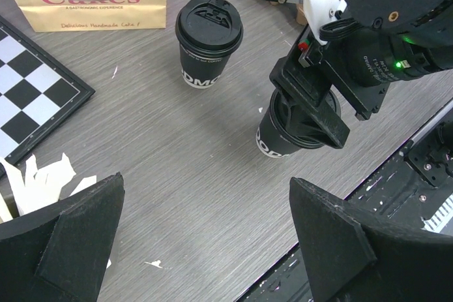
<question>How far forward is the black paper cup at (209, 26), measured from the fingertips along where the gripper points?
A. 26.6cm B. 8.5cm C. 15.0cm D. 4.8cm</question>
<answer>A</answer>
